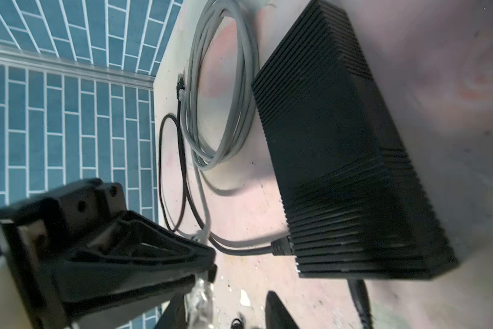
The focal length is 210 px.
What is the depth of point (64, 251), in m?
0.106
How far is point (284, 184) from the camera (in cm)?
14.0
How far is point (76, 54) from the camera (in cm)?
58.1
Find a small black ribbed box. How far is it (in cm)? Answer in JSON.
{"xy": [365, 228], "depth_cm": 9.6}
